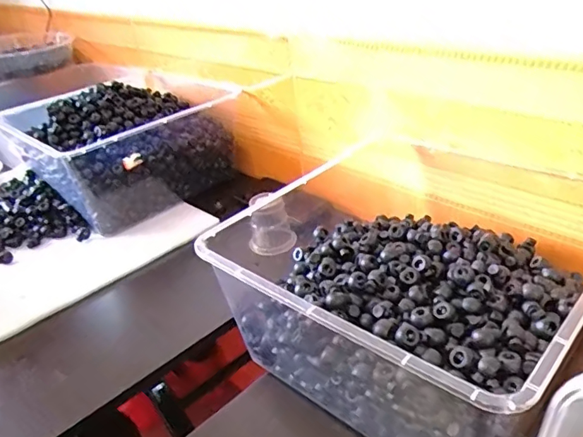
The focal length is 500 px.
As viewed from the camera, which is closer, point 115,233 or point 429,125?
point 429,125

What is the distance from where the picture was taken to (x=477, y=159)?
0.543 m

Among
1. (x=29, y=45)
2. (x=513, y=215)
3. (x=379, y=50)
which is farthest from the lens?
(x=29, y=45)

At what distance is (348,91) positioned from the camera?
2.154 ft

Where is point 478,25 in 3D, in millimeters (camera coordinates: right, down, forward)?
(817, -843, 2174)

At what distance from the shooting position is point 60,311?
2.034 feet

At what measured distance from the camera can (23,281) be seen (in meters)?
0.664

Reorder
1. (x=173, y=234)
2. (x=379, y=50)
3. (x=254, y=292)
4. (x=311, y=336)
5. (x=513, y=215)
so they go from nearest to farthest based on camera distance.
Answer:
(x=311, y=336)
(x=254, y=292)
(x=513, y=215)
(x=379, y=50)
(x=173, y=234)

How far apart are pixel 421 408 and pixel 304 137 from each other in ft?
1.633

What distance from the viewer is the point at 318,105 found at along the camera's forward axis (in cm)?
70.7

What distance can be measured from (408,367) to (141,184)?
1.796ft

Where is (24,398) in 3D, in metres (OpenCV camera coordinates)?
(-0.261, 0.177, 0.502)

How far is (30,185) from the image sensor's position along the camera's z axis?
2.674ft

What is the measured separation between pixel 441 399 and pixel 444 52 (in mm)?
453

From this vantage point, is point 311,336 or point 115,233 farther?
point 115,233

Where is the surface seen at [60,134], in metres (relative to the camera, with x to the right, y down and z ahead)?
(-0.346, -0.125, 0.764)

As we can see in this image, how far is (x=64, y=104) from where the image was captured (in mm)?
792

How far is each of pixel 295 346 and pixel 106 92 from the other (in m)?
0.576

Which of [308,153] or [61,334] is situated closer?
[61,334]

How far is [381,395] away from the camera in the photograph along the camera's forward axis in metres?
0.364

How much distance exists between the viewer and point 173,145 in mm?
782

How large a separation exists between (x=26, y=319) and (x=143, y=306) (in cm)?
13.1

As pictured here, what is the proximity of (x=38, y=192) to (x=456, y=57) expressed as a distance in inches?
25.55
